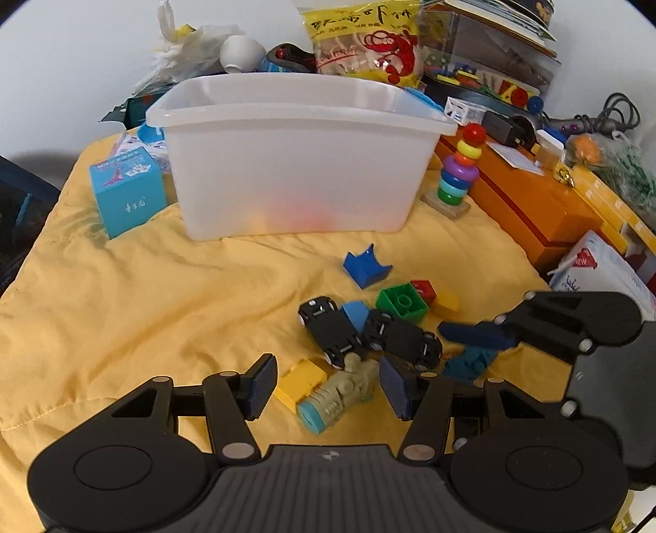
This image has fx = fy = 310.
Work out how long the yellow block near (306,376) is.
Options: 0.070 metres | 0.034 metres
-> 0.034 metres
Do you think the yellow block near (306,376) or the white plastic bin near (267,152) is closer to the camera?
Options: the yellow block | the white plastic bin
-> the yellow block
